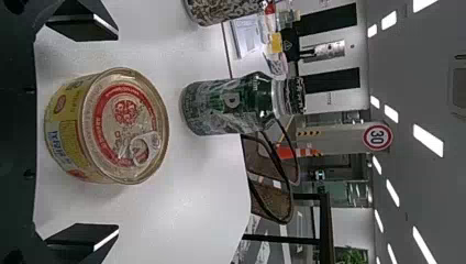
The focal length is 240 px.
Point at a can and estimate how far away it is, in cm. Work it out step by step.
Pixel: (107, 131)
Endpoints: (44, 126), (168, 126)
Size in pixels = 168 − 44 = 124 px
Physical size ≈ 7.9 cm
Distance = focal length × physical size / size in pixels = 240 × 7.9 / 124 = 15.3 cm
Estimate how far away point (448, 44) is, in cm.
315.4
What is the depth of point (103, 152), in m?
0.14
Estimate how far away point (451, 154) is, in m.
3.24
